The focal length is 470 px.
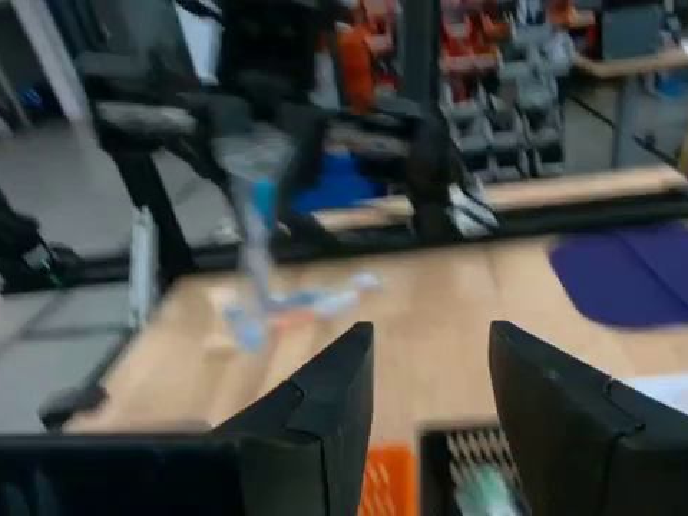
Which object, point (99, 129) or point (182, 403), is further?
point (182, 403)

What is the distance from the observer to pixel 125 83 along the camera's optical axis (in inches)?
9.97

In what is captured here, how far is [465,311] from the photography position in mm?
480

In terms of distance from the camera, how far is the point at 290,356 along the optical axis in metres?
0.48

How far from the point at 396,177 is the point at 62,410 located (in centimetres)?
39.7

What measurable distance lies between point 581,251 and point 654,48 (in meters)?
1.77

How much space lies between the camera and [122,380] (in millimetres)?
496

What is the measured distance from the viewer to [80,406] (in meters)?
0.46

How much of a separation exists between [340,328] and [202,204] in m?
3.15

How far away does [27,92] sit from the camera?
5.20 meters

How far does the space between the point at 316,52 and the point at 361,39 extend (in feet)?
7.14

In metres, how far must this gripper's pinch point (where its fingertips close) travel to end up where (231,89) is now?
0.20

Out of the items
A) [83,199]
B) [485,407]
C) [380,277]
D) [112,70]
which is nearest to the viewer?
[112,70]

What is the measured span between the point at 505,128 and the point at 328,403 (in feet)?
7.24

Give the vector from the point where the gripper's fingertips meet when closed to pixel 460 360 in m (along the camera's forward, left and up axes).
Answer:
(0.311, -0.088, -0.076)

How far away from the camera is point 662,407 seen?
0.197ft

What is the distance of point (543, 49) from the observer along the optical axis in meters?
1.86

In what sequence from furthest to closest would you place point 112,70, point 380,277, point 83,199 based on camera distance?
point 83,199 > point 380,277 > point 112,70

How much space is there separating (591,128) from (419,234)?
10.858 feet

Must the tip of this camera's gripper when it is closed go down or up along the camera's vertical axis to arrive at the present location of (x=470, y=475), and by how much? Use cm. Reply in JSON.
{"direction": "down", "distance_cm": 12.2}

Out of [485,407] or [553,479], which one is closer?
[553,479]

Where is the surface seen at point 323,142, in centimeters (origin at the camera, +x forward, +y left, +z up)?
(26.5, 1.1, 6.6)

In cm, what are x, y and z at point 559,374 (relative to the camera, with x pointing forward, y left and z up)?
(7.2, -3.5, -1.9)

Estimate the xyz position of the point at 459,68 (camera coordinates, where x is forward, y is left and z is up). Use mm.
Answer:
(1984, -510, 834)

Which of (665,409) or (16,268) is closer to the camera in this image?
(665,409)

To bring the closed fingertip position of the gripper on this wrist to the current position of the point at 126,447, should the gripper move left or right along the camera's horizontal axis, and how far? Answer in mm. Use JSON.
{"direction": "left", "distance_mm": 37}

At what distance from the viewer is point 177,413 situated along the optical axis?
1.433 feet
